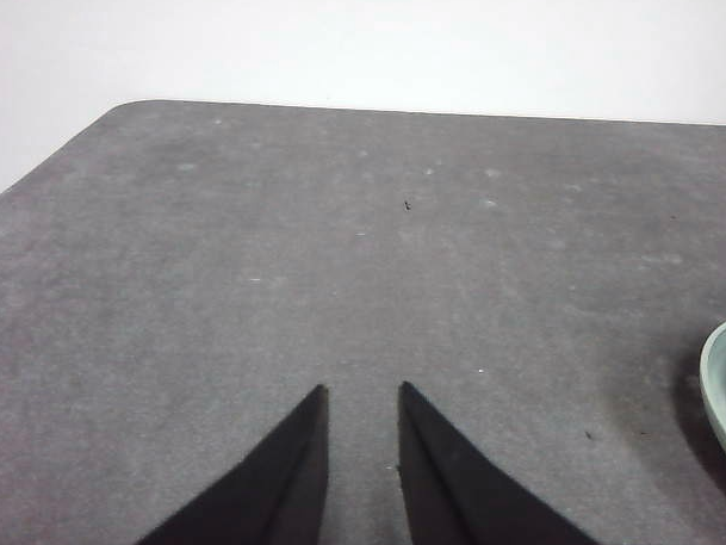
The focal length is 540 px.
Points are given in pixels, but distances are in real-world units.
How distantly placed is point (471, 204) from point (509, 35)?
0.299 meters

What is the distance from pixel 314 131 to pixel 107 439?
44.9 cm

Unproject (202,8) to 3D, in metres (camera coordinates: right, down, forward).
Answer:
(-0.188, -0.308, 0.635)

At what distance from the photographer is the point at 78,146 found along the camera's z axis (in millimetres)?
553

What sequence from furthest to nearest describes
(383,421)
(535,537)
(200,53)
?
(200,53) > (383,421) > (535,537)

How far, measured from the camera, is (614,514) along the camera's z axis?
0.232m

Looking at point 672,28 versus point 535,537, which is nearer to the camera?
point 535,537

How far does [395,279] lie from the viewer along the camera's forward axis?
0.377 metres

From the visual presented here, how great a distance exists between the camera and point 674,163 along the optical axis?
1.954 ft

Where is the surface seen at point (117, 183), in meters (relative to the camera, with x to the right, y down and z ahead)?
(-0.219, -0.080, 0.486)

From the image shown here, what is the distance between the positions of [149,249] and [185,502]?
21.6 centimetres

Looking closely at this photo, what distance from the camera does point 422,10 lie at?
643 millimetres

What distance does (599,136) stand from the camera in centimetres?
66.0

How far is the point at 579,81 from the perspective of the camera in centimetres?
69.4

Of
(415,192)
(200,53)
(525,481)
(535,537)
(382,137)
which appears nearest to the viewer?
(535,537)

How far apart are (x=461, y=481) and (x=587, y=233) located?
41.0cm

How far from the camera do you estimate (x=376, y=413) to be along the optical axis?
0.273 metres

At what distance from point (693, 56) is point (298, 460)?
31.00 inches

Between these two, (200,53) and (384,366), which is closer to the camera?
(384,366)

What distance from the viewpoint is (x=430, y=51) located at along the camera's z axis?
670 mm

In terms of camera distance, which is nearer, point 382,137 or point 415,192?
point 415,192

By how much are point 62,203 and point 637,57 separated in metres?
0.668

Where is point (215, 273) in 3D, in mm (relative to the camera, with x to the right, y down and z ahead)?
(-101, 1, 372)
